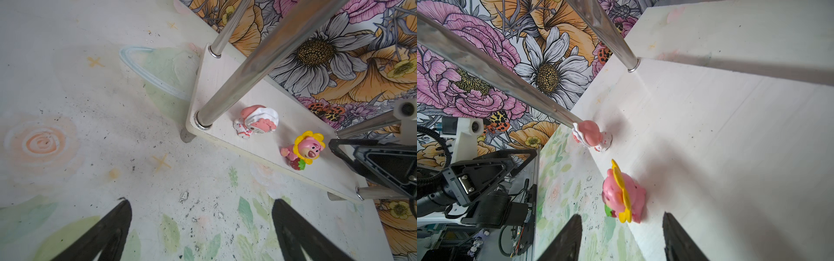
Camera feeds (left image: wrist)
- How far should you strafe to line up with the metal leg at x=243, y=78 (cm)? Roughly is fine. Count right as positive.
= +4
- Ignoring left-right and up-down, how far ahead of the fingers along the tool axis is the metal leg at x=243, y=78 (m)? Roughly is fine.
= 0.08
